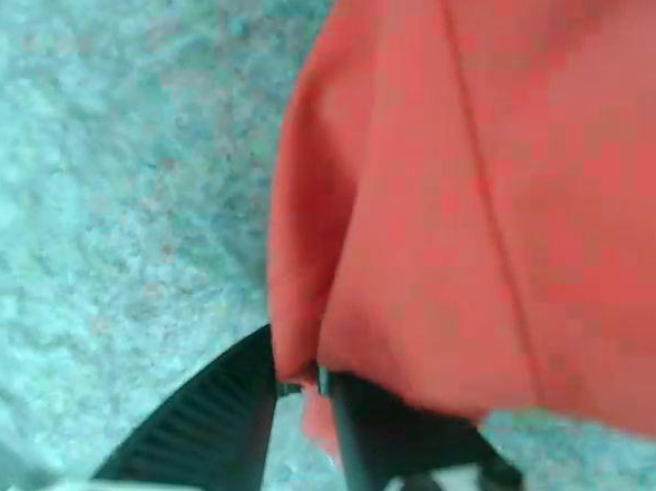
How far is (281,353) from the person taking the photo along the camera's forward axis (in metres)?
0.12

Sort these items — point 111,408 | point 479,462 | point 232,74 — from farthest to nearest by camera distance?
point 111,408 → point 232,74 → point 479,462

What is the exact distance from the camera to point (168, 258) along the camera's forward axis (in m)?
0.12

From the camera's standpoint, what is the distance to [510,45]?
96mm

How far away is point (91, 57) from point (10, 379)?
0.09m

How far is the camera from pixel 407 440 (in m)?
0.09

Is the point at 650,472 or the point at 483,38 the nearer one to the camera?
the point at 483,38

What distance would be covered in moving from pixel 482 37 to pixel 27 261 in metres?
0.11

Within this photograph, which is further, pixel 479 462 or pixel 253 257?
pixel 253 257

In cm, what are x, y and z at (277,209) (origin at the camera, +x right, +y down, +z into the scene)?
(-1.1, -0.8, 10.9)

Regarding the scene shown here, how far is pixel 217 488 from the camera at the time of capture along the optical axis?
80mm

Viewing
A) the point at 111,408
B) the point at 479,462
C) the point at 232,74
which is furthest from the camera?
the point at 111,408

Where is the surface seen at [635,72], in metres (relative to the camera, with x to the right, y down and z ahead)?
(0.058, -0.033, 0.095)

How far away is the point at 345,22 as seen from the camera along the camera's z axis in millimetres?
98

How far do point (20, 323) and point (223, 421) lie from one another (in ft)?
0.22

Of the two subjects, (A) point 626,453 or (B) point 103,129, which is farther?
(A) point 626,453

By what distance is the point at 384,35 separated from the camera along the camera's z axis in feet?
0.32

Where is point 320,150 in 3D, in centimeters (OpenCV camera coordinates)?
(-0.2, -2.0, 10.5)

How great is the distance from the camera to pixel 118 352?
13.0 centimetres

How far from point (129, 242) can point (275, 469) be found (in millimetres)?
76

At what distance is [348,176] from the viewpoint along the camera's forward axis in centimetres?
10.8

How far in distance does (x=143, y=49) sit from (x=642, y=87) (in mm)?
99
